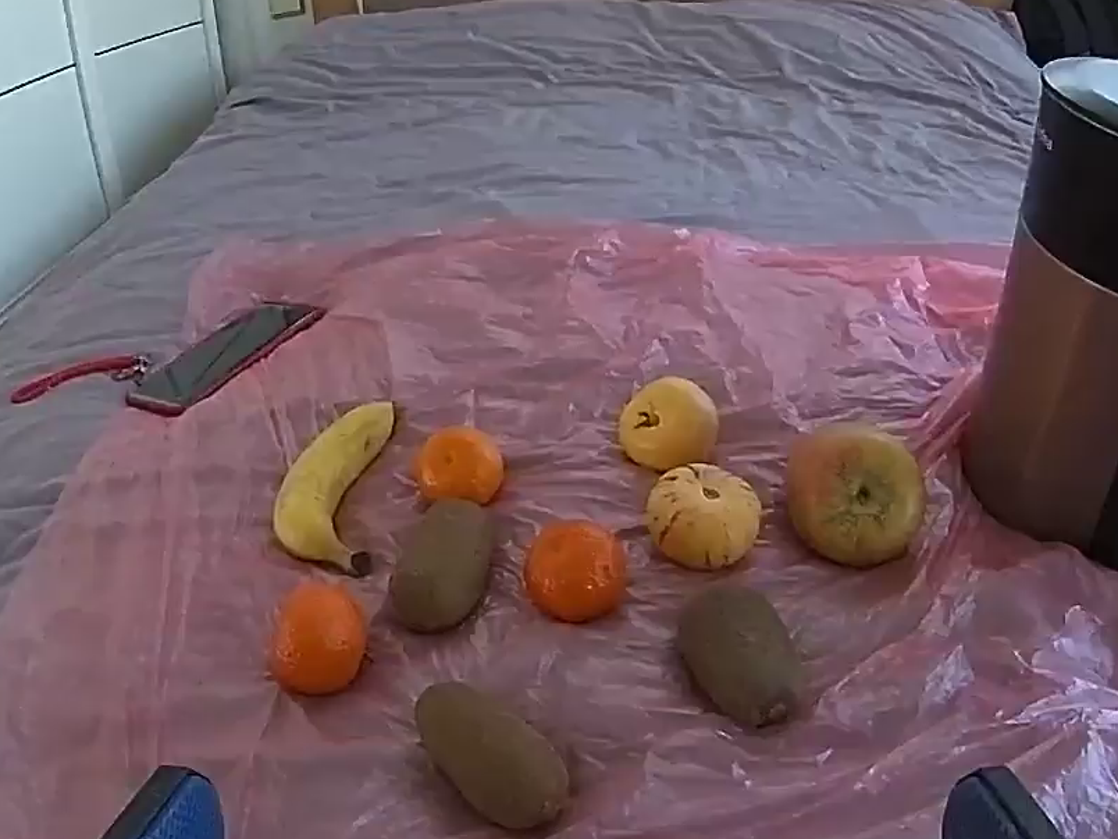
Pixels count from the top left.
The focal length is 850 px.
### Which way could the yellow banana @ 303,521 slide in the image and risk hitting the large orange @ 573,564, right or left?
right

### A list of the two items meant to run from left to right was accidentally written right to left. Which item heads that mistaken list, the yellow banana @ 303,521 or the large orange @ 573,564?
the large orange

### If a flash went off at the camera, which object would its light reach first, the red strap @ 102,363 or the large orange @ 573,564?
the large orange

